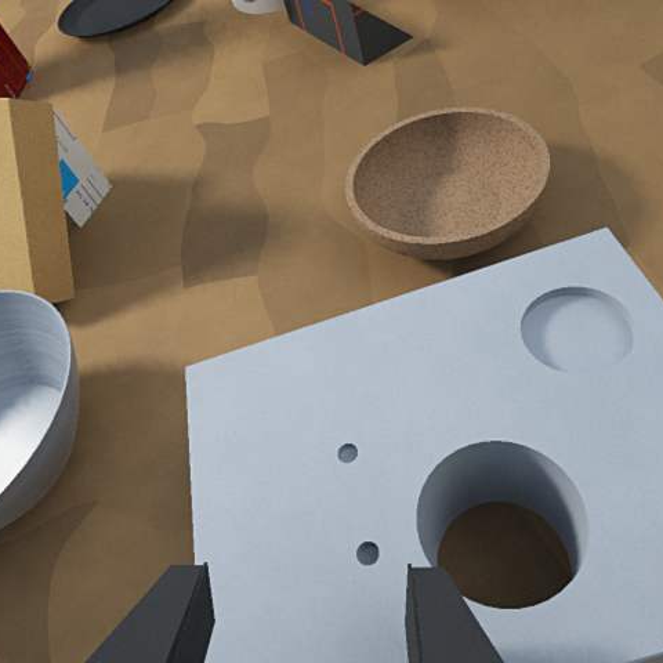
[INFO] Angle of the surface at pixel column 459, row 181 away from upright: 90 deg
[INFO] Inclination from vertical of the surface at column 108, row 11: 90 deg
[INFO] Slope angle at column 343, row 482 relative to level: 0 deg
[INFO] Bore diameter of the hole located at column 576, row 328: 3 centimetres
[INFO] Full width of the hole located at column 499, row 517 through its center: 4 centimetres
